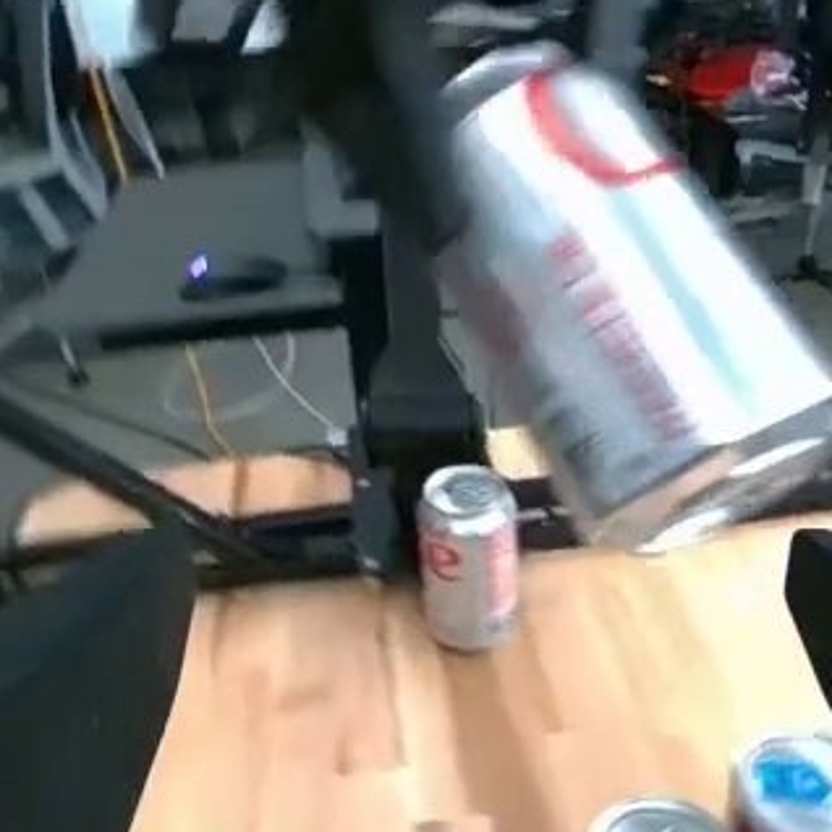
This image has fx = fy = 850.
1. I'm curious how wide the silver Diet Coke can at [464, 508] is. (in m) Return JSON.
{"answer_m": 0.063}
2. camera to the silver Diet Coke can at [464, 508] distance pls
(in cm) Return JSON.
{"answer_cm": 55.0}
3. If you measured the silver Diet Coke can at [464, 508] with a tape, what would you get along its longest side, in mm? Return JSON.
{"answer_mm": 131}
